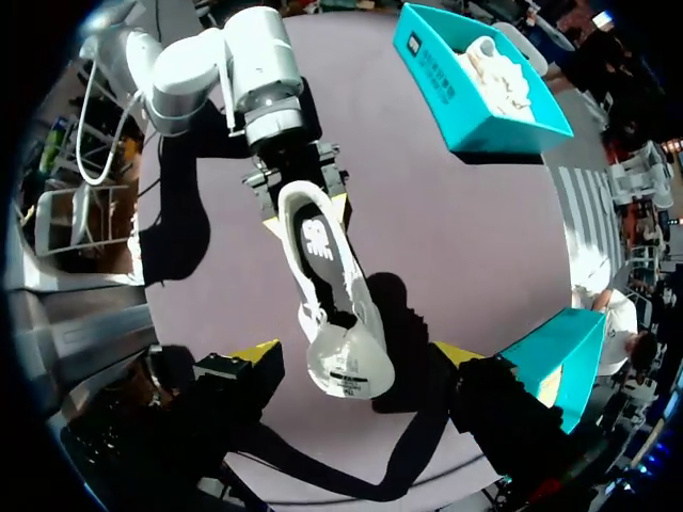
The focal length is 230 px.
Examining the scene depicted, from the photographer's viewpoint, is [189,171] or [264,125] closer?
[264,125]

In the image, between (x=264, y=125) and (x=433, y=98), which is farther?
(x=433, y=98)

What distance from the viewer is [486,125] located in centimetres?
25.4

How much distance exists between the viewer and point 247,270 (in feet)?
1.055

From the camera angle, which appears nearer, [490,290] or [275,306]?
[275,306]

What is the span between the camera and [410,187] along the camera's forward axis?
0.351 m

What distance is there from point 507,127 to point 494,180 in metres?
0.133

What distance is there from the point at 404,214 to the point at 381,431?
15.91 inches

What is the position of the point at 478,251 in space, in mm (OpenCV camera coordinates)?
(219, -20, 363)

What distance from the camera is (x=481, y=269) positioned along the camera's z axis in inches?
14.29

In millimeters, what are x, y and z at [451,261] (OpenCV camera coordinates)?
(161, -1, 356)

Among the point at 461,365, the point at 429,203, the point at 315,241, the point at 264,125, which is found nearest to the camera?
the point at 461,365

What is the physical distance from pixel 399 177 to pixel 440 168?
0.275ft

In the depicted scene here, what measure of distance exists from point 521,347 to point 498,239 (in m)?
0.229

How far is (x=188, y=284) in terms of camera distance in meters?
0.308

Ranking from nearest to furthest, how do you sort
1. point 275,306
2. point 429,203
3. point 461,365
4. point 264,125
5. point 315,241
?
1. point 461,365
2. point 264,125
3. point 315,241
4. point 275,306
5. point 429,203

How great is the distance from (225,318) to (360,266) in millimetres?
237

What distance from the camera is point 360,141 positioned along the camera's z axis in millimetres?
344

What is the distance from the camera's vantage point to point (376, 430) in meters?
0.342

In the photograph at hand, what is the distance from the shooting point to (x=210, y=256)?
0.314 meters

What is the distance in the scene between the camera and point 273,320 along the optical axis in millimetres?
325

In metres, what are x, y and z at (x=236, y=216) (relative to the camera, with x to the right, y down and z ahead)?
(-0.194, -0.075, 0.320)

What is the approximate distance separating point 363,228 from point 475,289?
226 mm
